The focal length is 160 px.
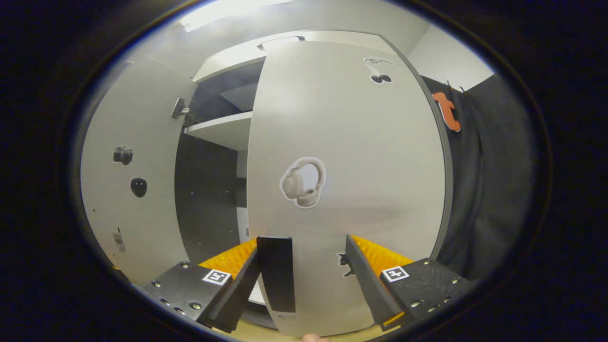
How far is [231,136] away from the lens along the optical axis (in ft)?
1.26

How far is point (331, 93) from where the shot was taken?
0.518 ft

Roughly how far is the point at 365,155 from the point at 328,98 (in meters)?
0.09

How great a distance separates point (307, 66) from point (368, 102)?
0.345 feet

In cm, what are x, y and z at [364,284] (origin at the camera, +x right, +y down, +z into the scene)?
(4.3, 9.0, 7.6)

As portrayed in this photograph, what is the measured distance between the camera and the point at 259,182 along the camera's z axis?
6.08 inches

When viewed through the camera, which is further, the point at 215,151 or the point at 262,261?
the point at 215,151

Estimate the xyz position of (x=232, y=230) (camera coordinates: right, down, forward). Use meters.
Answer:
(-0.283, 0.246, 0.511)

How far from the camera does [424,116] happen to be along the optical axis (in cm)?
14.5

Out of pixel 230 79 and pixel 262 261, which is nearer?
pixel 262 261

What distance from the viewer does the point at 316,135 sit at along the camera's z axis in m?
0.15

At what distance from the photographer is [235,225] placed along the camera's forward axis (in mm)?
536

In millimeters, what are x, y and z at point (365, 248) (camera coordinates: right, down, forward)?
(53, 74, 113)

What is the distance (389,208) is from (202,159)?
496mm

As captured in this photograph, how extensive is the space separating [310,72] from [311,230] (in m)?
0.22

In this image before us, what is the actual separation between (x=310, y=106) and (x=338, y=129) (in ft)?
0.14

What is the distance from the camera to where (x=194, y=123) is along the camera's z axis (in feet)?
1.14

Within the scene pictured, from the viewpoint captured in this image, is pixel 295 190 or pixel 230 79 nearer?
pixel 295 190

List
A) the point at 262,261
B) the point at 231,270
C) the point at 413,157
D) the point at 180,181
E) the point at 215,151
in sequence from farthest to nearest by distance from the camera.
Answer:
the point at 215,151
the point at 180,181
the point at 413,157
the point at 262,261
the point at 231,270

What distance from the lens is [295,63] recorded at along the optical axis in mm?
168

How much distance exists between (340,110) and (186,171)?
425mm

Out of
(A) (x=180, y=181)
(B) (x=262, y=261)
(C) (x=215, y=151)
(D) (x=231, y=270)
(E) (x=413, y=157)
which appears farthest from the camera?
(C) (x=215, y=151)

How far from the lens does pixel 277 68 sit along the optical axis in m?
0.17
